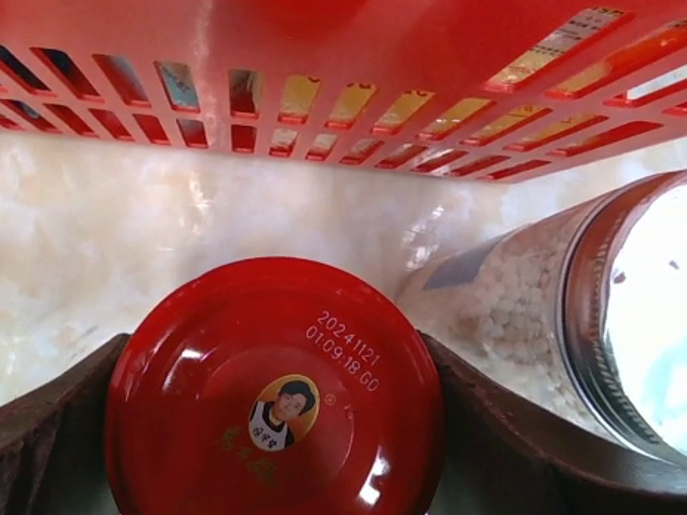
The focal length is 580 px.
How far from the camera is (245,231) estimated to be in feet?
0.806

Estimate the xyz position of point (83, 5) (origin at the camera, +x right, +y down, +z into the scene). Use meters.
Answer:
(-0.050, -0.049, 0.108)

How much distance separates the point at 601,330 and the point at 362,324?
0.137 feet

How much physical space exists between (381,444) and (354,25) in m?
0.077

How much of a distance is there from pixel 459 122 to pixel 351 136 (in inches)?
1.46

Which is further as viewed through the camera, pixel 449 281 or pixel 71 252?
pixel 71 252

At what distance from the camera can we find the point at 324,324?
0.107 metres

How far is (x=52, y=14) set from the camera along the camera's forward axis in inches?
4.45

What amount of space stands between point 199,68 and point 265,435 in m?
0.089

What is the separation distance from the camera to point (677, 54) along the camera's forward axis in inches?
4.46

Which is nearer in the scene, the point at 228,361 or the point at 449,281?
the point at 228,361

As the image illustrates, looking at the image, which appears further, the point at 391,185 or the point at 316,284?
the point at 391,185

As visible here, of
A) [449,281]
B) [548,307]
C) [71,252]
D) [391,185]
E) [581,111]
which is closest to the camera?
[548,307]

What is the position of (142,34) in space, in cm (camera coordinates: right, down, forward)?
(-4.3, -4.7, 12.1)

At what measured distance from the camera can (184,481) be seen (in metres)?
0.099

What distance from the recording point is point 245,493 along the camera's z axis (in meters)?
0.101

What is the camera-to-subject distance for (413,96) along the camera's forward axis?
15.7 cm

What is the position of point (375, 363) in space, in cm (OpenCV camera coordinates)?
(0.6, 2.0, 10.8)

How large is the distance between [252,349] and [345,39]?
63mm

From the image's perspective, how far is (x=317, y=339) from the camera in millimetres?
106

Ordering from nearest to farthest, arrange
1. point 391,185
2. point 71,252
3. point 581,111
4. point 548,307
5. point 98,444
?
point 98,444
point 548,307
point 581,111
point 71,252
point 391,185

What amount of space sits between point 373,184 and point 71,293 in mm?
136

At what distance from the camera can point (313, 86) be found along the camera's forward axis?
153 mm
